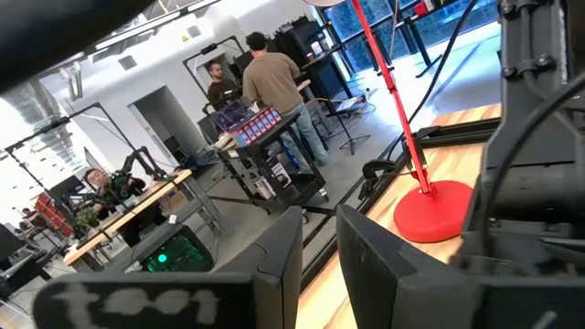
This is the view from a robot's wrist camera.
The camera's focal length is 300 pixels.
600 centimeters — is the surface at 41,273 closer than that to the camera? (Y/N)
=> Y.
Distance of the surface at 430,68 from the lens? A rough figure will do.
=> 431 centimeters.
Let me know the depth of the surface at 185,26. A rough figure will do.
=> 483 centimeters.
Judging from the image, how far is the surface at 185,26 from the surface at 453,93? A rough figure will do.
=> 418 centimeters.
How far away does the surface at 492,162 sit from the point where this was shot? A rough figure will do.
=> 23 centimeters.
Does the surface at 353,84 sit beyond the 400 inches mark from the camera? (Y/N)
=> N.
